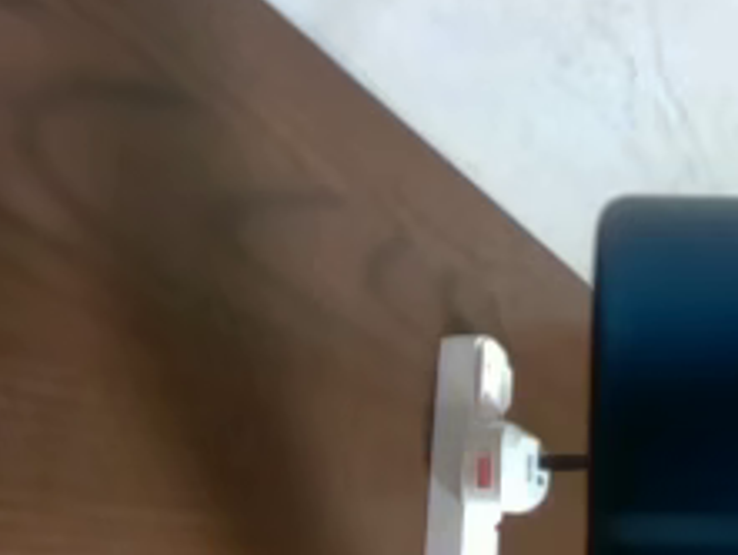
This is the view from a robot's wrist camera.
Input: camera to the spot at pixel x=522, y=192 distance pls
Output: Roughly 29.1 inches.
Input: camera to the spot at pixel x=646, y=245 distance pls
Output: Roughly 2.9 inches.
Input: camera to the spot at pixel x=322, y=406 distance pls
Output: Roughly 21.3 inches.
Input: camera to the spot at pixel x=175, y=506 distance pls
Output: Roughly 17.3 inches.
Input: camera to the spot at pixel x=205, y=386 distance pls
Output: Roughly 18.1 inches.
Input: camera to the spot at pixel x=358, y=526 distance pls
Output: Roughly 22.3 inches.
